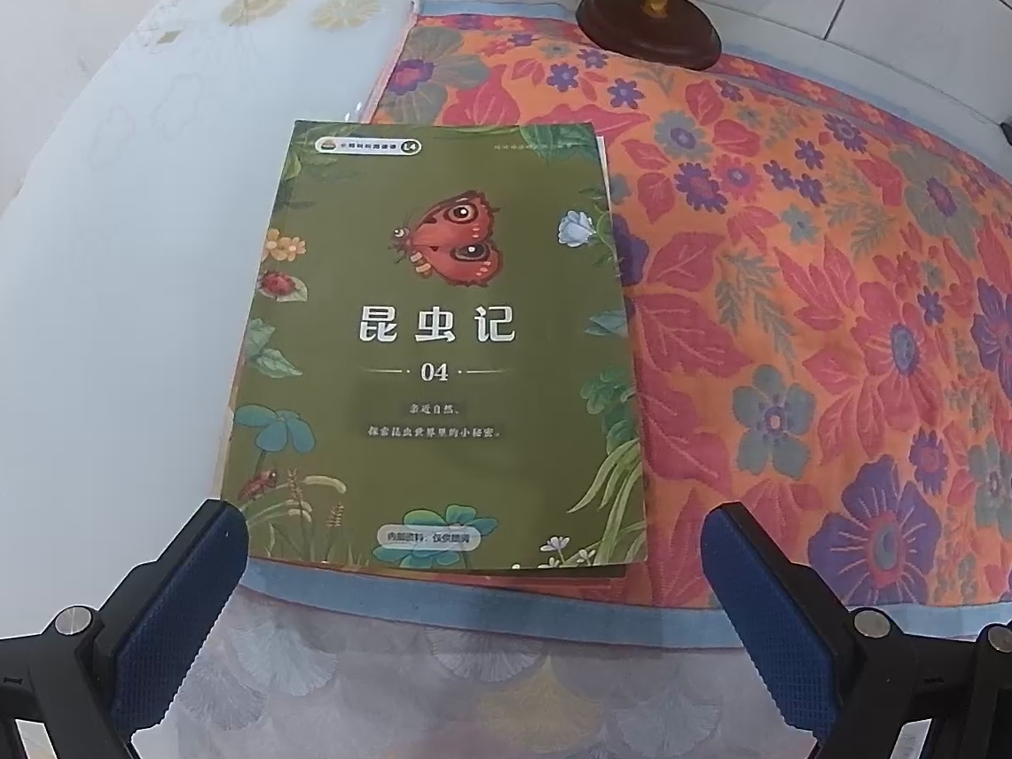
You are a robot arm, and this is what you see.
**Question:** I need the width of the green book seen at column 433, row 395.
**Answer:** It measures about 6.5 inches.

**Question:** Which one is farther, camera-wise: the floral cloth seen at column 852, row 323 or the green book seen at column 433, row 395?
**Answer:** I'd go with the floral cloth.

